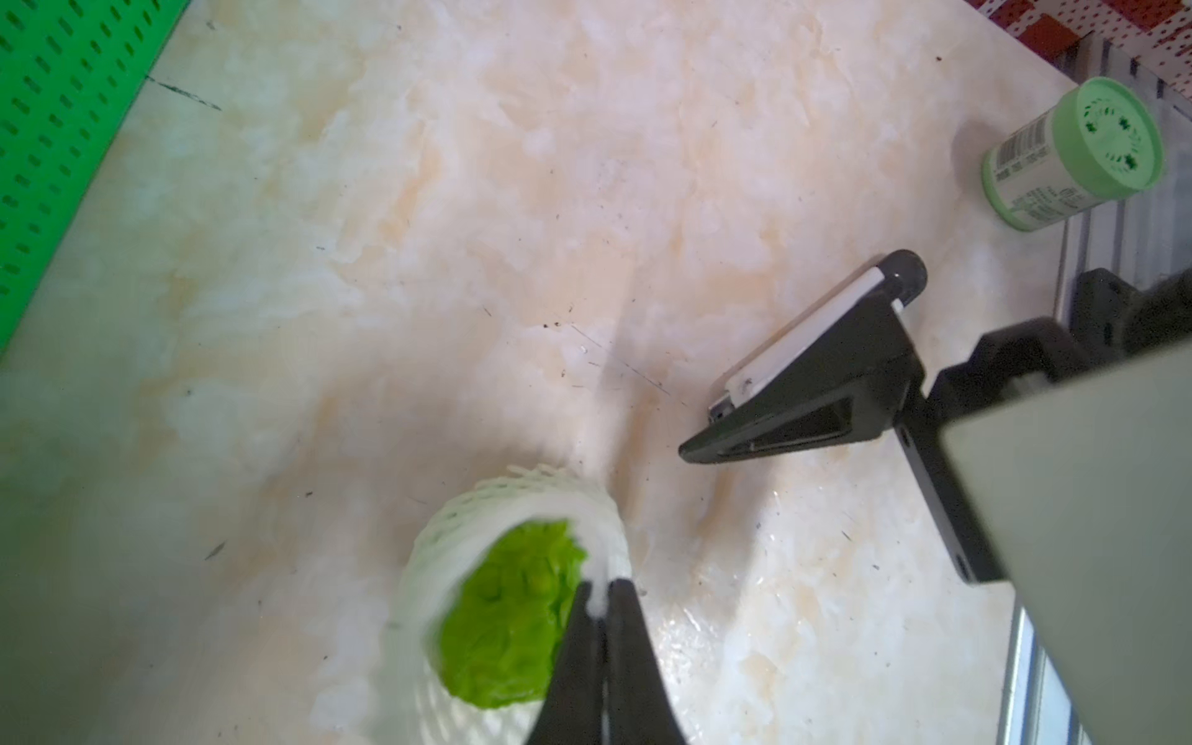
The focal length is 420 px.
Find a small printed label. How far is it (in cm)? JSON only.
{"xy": [1037, 187], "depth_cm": 25.6}
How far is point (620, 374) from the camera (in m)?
0.20
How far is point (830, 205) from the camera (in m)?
0.25
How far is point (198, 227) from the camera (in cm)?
17.4
